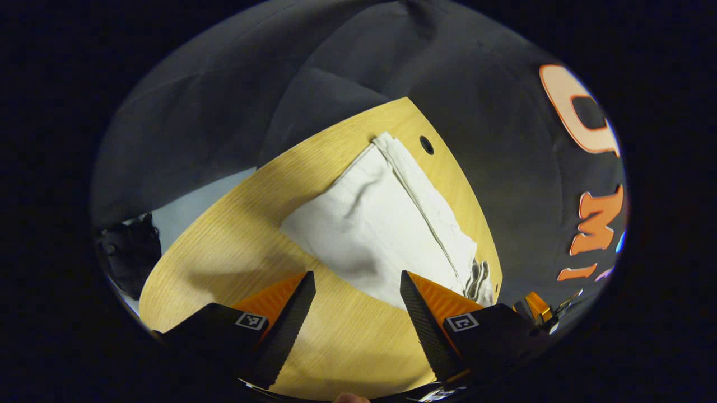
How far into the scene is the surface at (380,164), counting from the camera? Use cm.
~29.9 centimeters
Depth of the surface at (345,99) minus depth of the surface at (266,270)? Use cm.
~27.4 centimeters
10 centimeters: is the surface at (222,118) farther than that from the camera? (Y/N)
Y
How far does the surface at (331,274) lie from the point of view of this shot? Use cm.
~20.0 centimeters
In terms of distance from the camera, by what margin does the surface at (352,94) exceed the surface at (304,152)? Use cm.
~19.5 centimeters
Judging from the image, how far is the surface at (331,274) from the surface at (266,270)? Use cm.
~7.8 centimeters
